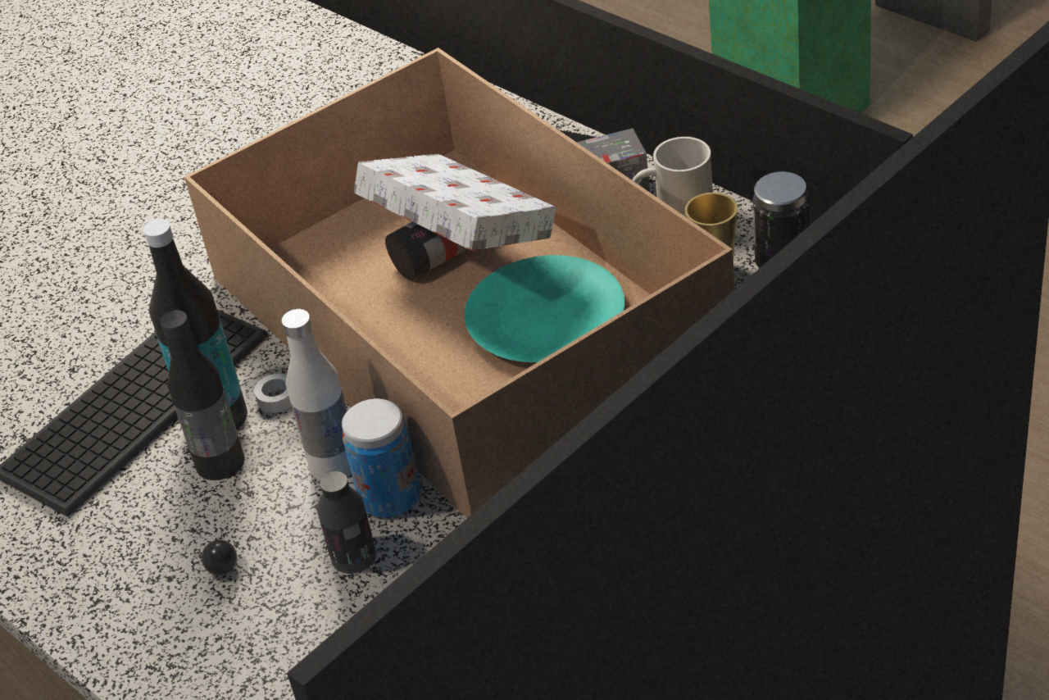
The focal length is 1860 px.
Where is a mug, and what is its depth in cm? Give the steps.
Position in the image: (680, 171)
Edges: (654, 151), (712, 191)
Size in pixels = √((712 - 654)² + (191 - 151)²) = 70 px
Physical size ≈ 9.4 cm
Depth = focal length × physical size / size in pixels = 1860 × 9.4 / 70 = 249.8 cm
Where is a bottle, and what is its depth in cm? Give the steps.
Position in the image: (315, 398)
Edges: (290, 401), (341, 387)
Size in pixels = √((341 - 290)² + (401 - 387)²) = 53 px
Physical size ≈ 6.0 cm
Depth = focal length × physical size / size in pixels = 1860 × 6.0 / 53 = 210.6 cm
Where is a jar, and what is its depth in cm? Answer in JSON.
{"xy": [778, 213], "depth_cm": 228.2}
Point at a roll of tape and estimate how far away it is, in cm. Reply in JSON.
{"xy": [270, 387], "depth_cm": 230.1}
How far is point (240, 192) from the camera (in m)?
2.43
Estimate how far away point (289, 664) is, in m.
1.99
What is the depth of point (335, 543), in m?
2.04
